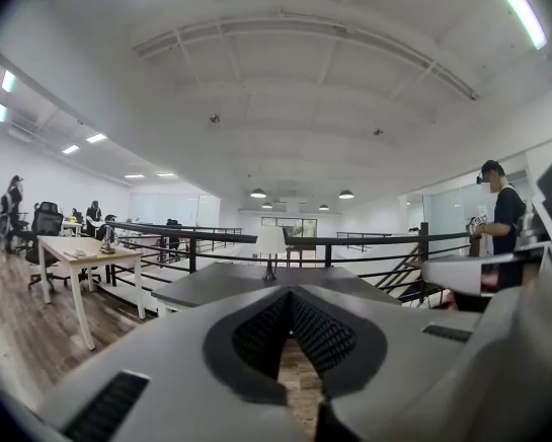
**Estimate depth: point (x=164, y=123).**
Roughly 198.1 centimeters

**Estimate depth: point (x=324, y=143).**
Roughly 366.7 centimeters

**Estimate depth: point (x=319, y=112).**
Roughly 262.8 centimeters

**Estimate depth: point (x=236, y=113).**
Roughly 274.2 centimeters

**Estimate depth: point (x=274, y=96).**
Roughly 232.6 centimeters

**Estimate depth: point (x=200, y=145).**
Roughly 308.0 centimeters

